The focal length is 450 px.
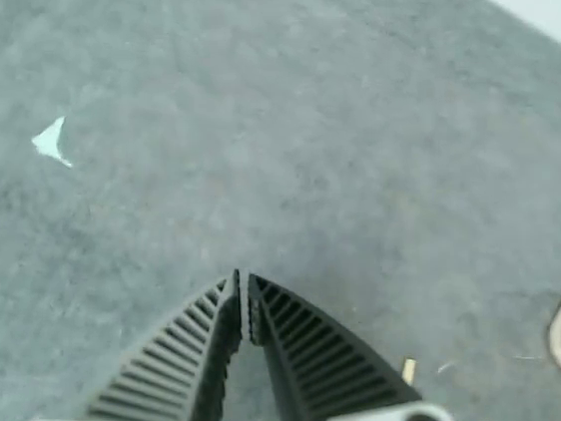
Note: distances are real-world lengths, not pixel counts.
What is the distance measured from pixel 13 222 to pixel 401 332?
0.659 ft

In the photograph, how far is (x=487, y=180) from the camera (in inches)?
12.14

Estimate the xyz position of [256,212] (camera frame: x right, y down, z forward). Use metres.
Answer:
(-0.013, 0.001, 0.245)

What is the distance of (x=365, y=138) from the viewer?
28.8 centimetres

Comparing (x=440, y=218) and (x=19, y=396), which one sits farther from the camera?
(x=440, y=218)

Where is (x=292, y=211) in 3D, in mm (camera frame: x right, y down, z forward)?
(7, 1, 252)

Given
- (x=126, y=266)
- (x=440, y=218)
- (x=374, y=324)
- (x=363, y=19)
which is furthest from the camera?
(x=363, y=19)

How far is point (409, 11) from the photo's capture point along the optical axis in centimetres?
34.9

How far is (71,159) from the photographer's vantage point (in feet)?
0.733

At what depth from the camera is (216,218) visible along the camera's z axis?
0.775ft

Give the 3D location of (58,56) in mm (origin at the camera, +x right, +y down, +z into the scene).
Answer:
(-119, -82, 242)

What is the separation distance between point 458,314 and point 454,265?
2.9 cm

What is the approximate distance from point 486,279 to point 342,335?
0.210 meters

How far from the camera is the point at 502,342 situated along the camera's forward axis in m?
0.264

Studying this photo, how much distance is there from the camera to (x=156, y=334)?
99 millimetres

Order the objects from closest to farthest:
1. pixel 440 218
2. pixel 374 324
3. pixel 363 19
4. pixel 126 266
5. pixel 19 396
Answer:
1. pixel 19 396
2. pixel 126 266
3. pixel 374 324
4. pixel 440 218
5. pixel 363 19

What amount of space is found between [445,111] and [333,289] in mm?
163

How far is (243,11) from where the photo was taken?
0.296 m

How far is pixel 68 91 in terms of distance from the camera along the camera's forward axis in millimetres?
236

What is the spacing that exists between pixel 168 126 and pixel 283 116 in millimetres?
70

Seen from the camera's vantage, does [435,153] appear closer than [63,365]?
No

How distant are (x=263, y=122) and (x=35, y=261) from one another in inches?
5.56

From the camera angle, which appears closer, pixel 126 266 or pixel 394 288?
pixel 126 266
